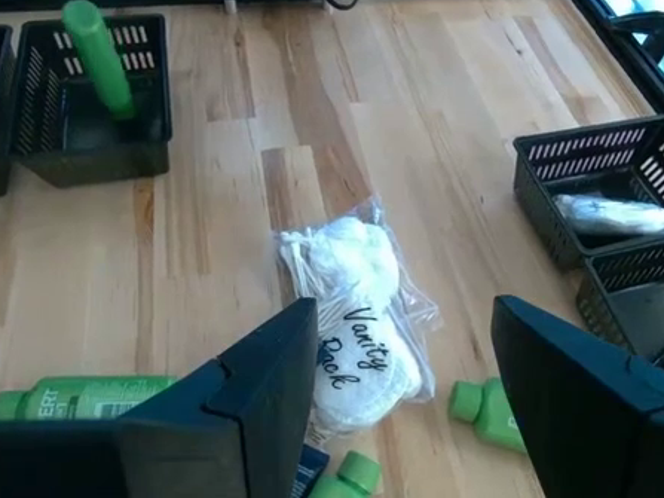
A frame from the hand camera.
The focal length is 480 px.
what in-plane offset gets the end effector aligned with the green tube at (82, 20) in the wrist cam view
(in meters)
0.214 meters left, 0.077 meters up
How far forward is the green tube at (82, 20), measured from the fingertips along where the gripper points in meters?
0.274 meters
